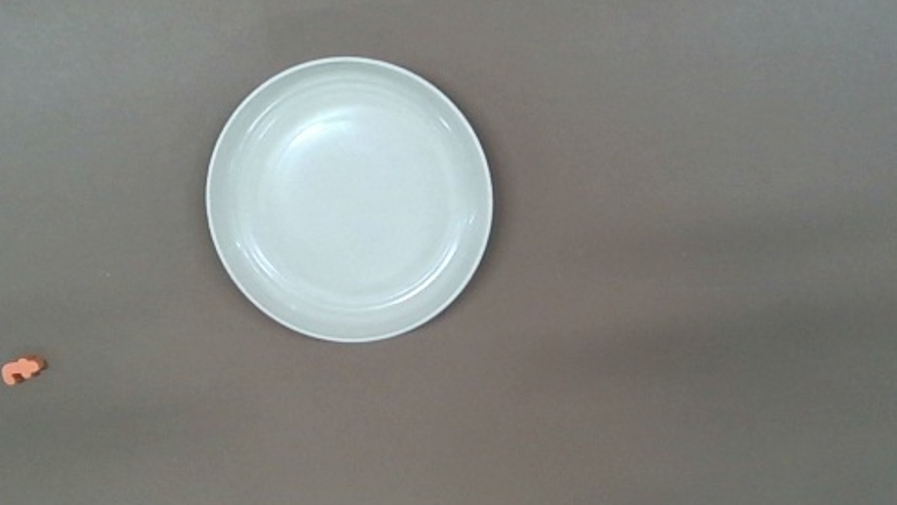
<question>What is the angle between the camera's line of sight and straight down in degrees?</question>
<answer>11 deg</answer>
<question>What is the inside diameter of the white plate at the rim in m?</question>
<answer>0.187 m</answer>
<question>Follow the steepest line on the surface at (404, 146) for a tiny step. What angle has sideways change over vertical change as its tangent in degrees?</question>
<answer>87 deg</answer>
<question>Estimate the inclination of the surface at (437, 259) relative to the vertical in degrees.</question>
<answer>67 deg</answer>
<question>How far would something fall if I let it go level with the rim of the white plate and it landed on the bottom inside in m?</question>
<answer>0.018 m</answer>
